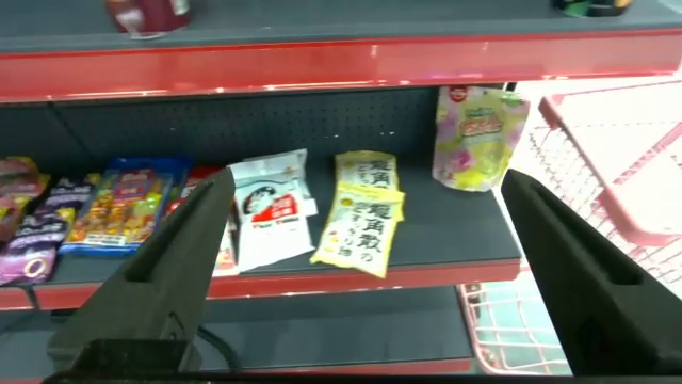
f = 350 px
<question>Tell me how far into the scene the spot at pixel (233, 160) sits, measured from the camera.
a. 127.8 cm b. 79.1 cm</question>
<answer>b</answer>
<question>what is distance of the spot at pixel (485, 164) to the camera
a. 37.8 cm b. 69.2 cm c. 20.6 cm</question>
<answer>b</answer>
<question>Tell me how far into the scene the spot at pixel (245, 180) sits, measured from the camera.
a. 69.1 cm b. 27.4 cm c. 43.5 cm</question>
<answer>a</answer>
<question>The spot at pixel (426, 173) — depth?
a. 206.6 cm b. 125.6 cm c. 76.4 cm</question>
<answer>c</answer>
<question>How far away does the spot at pixel (371, 242) sit from the point where this was shot?
a. 109.5 cm b. 192.5 cm c. 35.5 cm d. 62.3 cm</question>
<answer>d</answer>
<question>Depth to the spot at pixel (308, 248), please.
a. 63.4 cm b. 6.5 cm c. 13.9 cm d. 29.7 cm</question>
<answer>a</answer>
